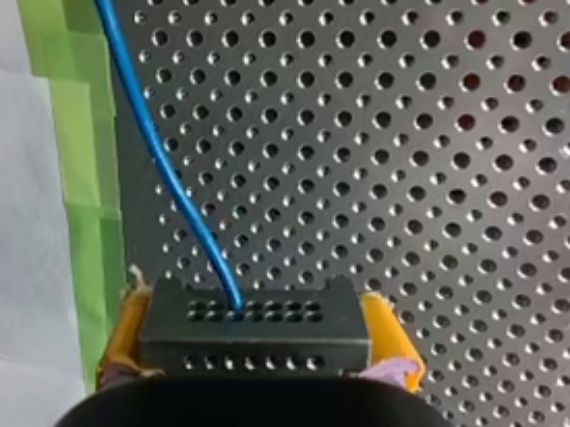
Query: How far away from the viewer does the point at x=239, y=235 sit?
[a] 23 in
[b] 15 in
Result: [b] 15 in
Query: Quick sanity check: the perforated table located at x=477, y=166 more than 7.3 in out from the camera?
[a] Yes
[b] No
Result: [a] Yes
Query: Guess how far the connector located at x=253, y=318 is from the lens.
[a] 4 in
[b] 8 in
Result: [a] 4 in
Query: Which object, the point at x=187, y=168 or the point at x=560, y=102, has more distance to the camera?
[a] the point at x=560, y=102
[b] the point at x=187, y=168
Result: [b] the point at x=187, y=168
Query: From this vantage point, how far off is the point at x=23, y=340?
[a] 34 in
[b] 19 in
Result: [b] 19 in
